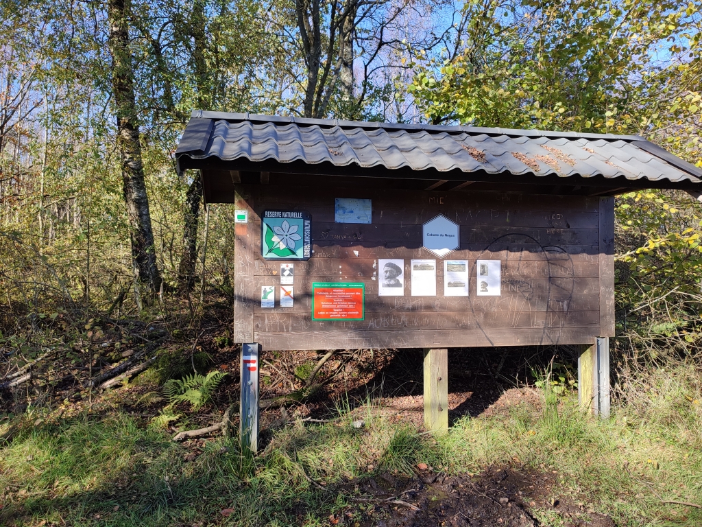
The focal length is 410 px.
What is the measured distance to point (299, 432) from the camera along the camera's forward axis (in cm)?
382

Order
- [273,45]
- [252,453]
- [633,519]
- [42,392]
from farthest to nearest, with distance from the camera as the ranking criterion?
[273,45]
[42,392]
[252,453]
[633,519]

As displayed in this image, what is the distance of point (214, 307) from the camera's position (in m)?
6.66

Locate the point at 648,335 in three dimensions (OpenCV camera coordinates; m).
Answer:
(3.55, 0.85, 4.84)

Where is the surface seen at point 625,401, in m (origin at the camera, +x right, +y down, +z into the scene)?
(3.04, 1.53, 4.50)

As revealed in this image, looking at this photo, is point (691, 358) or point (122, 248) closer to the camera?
point (691, 358)

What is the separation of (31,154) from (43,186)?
2.00 ft

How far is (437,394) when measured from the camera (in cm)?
402

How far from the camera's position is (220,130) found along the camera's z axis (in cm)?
353

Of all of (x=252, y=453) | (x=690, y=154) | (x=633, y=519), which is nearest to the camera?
(x=633, y=519)

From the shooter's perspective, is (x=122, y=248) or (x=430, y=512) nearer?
(x=430, y=512)

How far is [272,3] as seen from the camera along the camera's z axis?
970 cm

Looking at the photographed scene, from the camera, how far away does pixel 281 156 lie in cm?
307

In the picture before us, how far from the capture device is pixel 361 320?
3.74m

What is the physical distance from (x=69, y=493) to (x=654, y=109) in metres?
7.96

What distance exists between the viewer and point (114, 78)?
263 inches

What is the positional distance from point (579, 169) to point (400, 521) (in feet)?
10.3

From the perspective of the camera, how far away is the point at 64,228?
21.3 ft

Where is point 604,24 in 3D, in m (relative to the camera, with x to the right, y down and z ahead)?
(3.58, -3.36, 5.73)

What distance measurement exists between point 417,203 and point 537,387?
3144 millimetres

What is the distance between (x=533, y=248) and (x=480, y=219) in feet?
2.05

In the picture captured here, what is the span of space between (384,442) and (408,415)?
37.7 inches

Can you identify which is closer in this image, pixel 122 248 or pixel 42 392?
pixel 42 392
